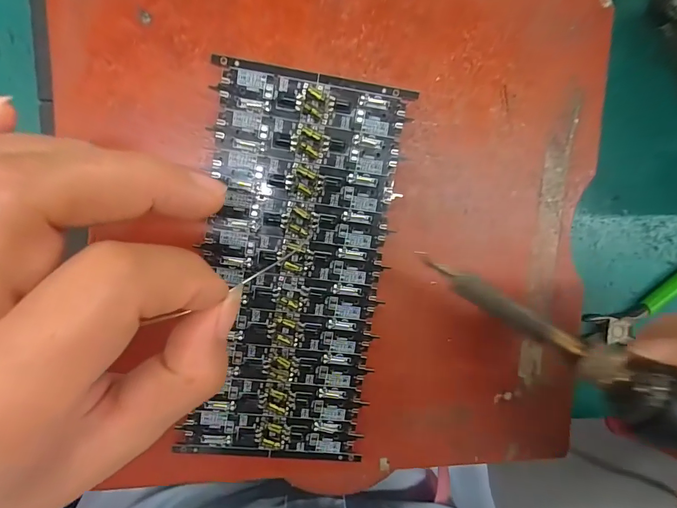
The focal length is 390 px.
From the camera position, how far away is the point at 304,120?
15.7 cm

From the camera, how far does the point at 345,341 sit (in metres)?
0.172

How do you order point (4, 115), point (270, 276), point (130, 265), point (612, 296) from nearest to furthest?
point (130, 265), point (4, 115), point (270, 276), point (612, 296)

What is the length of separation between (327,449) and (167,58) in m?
0.179

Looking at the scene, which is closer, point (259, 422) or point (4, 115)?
point (4, 115)

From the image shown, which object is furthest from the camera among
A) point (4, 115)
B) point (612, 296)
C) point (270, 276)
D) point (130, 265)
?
point (612, 296)

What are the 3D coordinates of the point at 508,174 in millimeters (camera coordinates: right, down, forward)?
(76, -36, 175)

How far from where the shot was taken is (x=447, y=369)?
0.182 m

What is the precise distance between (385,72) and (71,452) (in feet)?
0.551

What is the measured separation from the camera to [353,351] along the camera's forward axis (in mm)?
173

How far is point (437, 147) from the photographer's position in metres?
0.168

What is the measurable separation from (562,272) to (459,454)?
0.102 metres

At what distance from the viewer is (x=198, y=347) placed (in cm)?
11.4

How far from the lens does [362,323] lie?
6.75 inches

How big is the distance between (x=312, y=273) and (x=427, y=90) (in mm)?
92

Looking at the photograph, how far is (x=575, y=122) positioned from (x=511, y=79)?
0.036 m

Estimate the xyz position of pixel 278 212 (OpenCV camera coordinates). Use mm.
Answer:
(-25, -17, 161)

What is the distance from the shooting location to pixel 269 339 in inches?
6.58

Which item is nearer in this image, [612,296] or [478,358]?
[478,358]

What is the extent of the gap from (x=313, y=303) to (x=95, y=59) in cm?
12.7

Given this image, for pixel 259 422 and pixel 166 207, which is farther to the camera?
pixel 259 422

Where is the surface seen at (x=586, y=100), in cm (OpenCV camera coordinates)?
(11.2, -6.9, 17.4)

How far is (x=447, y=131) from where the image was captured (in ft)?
0.551
